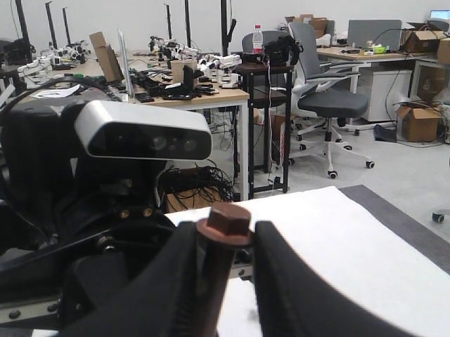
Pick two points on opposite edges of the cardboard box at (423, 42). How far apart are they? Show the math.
True span ≈ 20.4 cm
Endpoints: (423, 31), (423, 52)
Span in pixels = 52 - 31 = 21 px
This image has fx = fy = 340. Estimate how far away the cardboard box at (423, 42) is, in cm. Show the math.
Depth = focal length * true span / span in pixels = 340 * 20.4 / 21 = 330.3 cm
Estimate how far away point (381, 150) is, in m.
3.02
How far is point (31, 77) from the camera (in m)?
2.15
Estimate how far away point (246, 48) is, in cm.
302.6
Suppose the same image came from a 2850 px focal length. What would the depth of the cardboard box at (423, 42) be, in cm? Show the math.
Depth = focal length * true span / span in pixels = 2850 * 20.4 / 21 = 2768.6 cm
